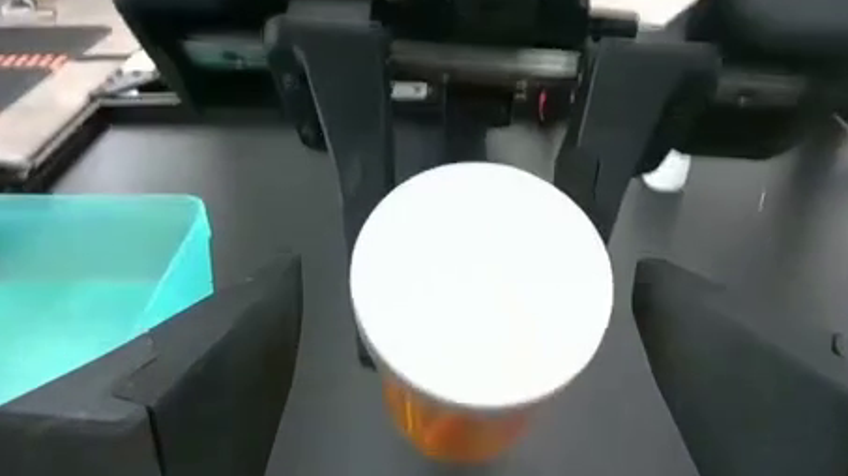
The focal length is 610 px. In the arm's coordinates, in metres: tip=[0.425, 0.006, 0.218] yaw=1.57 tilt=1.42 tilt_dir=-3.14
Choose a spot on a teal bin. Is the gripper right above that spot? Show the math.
Teal bin: at (14, 283)
Going straight down, the gripper lands at: (473, 281)
Offset right in the image: about -0.288 m
Offset up in the image: about 0.234 m
Image right, in the arm's axes = (cos(yaw), sin(yaw)) = (cos(1.57), sin(1.57)) = (0.001, 1.000)
Image up, in the arm's axes = (-sin(yaw), cos(yaw)) = (-1.000, 0.001)
Move = offset right * image right + offset up * image up = -0.288 * (0.001, 1.000) + 0.234 * (-1.000, 0.001) = (-0.234, -0.288) m
Goal = tip + move = (0.425, 0.006) + (-0.234, -0.288) = (0.191, -0.282) m
Distance to move = sqrt((-0.234)^2 + (-0.288)^2) = 0.371 m
Lined up (within 0.02 m)? 0.371 >= 0.02, so no
